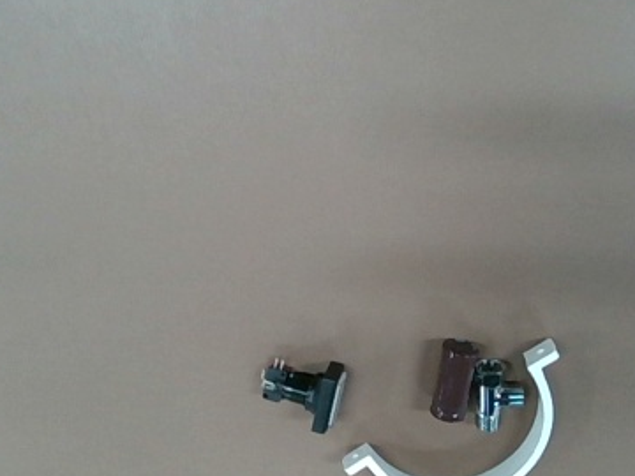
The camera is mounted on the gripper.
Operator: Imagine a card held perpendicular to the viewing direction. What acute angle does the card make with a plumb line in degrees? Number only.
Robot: 74
